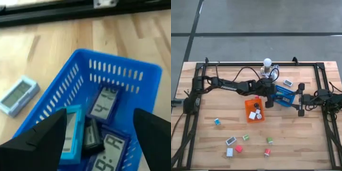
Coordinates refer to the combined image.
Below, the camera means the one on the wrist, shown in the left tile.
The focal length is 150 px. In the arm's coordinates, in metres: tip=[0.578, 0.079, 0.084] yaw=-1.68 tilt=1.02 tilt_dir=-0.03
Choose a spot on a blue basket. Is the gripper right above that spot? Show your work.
Blue basket: at (124, 76)
Spot straight below the gripper: (105, 146)
Gap right in the image ≈ 0.031 m
Gap up in the image ≈ 0.085 m
Image right, in the arm's axes = (cos(yaw), sin(yaw)) = (cos(-1.68), sin(-1.68)) = (-0.109, -0.994)
Image up, in the arm's axes = (-sin(yaw), cos(yaw)) = (0.994, -0.109)
Move = gap right · image right + gap up · image up = 0.031 · (-0.109, -0.994) + 0.085 · (0.994, -0.109) = (0.081, -0.040) m
New position = tip + move = (0.578, 0.079) + (0.081, -0.040) = (0.659, 0.039) m
Length of the move = √(0.081² + (-0.040)²) = 0.090 m
Lined up (within 0.02 m)? 0.090 ≥ 0.02, so no
